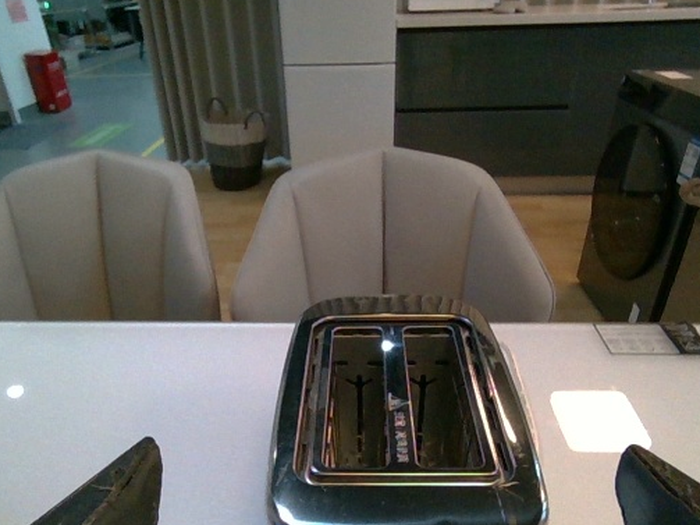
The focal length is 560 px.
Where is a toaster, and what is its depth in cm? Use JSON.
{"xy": [407, 476], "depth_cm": 29.5}
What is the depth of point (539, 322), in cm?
83.6
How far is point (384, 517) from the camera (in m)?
0.273
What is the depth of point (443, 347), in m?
0.427
